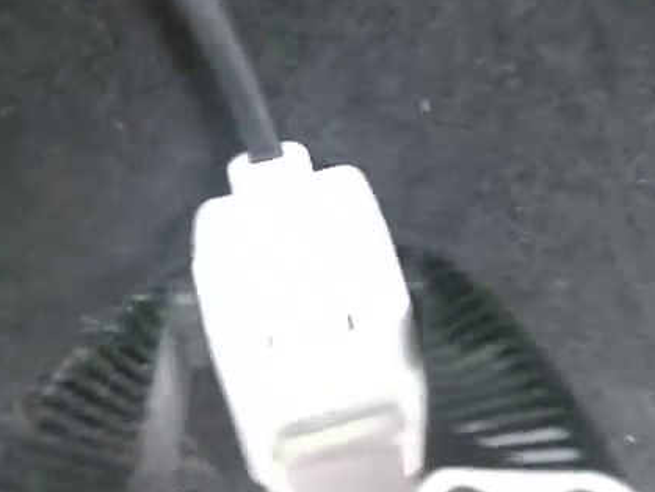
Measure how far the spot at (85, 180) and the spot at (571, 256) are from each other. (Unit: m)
0.083 meters
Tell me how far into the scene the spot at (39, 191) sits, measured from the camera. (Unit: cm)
11.2 centimeters
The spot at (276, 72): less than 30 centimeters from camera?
yes
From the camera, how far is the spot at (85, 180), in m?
0.112 meters
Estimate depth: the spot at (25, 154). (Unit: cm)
10.9 centimeters
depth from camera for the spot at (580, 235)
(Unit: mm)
124 millimeters
